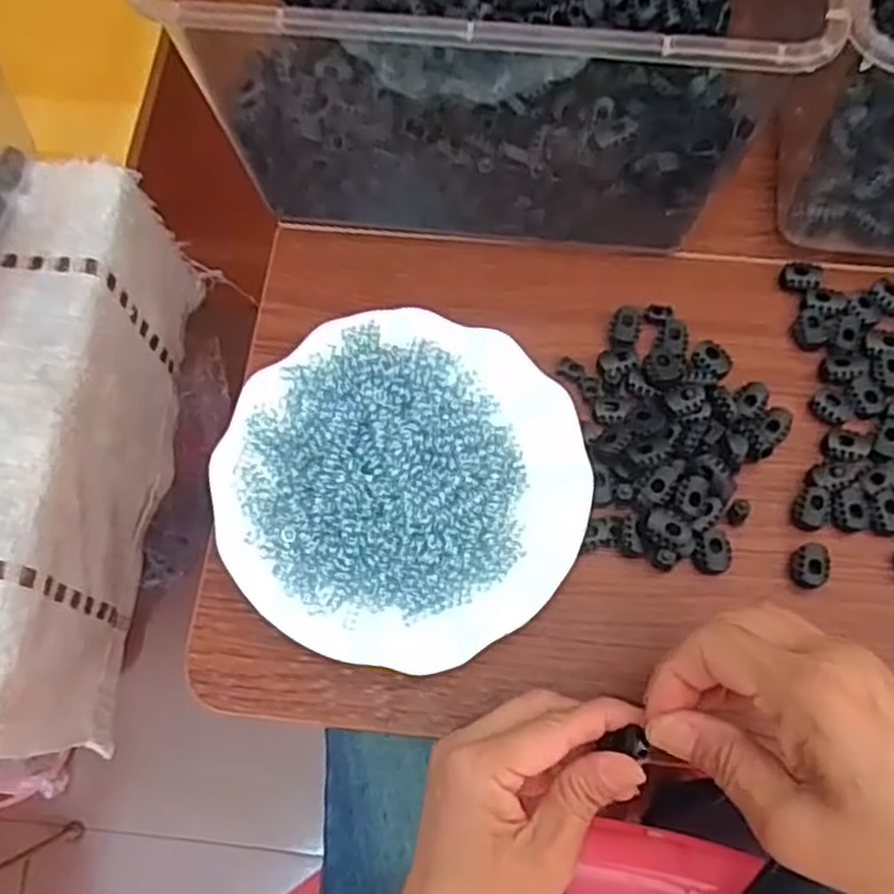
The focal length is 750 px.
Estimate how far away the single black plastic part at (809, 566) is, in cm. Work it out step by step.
Endpoints: (809, 542), (809, 590)
Actual span ≈ 2.5 cm
Apparent span = 590 - 542 = 48 px
Distance = focal length × actual span / apparent span = 750 × 2.5 / 48 = 39.1 cm
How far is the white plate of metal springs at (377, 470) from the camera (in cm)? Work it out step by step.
Endpoints: (208, 487), (593, 487)
Actual span ≈ 19.4 cm
Apparent span = 593 - 208 = 385 px
Distance = focal length × actual span / apparent span = 750 × 19.4 / 385 = 37.8 cm
